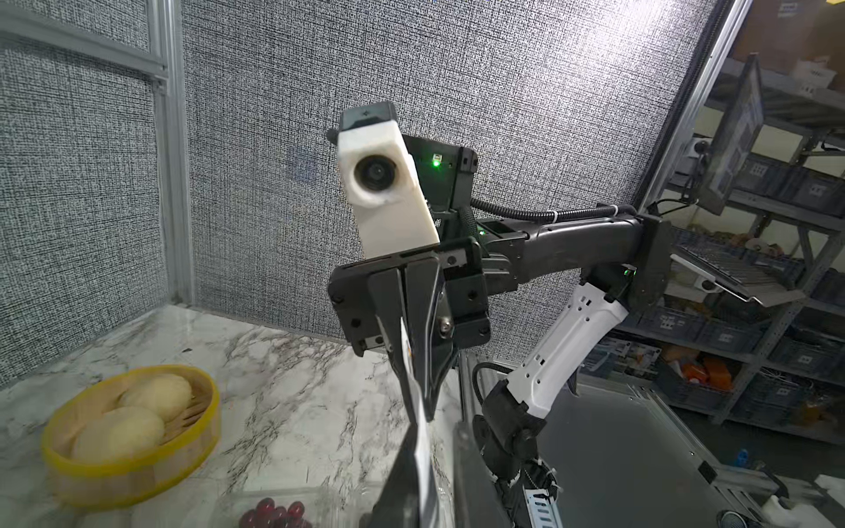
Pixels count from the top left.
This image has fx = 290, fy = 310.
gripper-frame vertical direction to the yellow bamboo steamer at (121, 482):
down
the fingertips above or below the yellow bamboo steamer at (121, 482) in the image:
above
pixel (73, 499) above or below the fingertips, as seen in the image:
below
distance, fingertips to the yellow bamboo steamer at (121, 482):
44.5 cm
